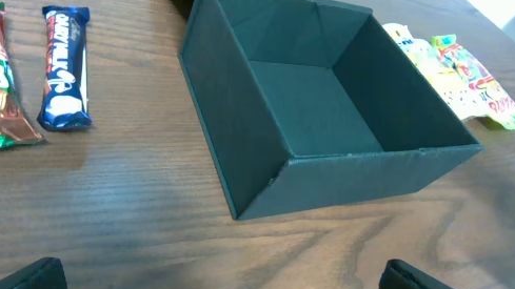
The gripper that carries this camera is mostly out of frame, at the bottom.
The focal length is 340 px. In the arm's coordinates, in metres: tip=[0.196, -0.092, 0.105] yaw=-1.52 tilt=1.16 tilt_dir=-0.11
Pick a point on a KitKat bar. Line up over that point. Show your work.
KitKat bar: pixel (7, 130)
Where the gripper would land: below the picture
Offset right in the picture ≈ -0.101 m
Offset up in the picture ≈ 0.107 m
Picture right, in the arm's axes = (cos(yaw), sin(yaw)) = (cos(-1.52), sin(-1.52)) = (0.051, -0.999)
Picture up, in the arm's axes = (-sin(yaw), cos(yaw)) = (0.999, 0.051)
Move = offset right · picture right + offset up · picture up = -0.101 · (0.051, -0.999) + 0.107 · (0.999, 0.051) = (0.102, 0.106) m
New position = tip + move = (0.196, -0.092) + (0.102, 0.106) = (0.298, 0.014) m
Distance to move = √(0.102² + 0.106²) = 0.147 m
Lined up to begin with (within 0.02 m)? 0.147 ≥ 0.02, so no
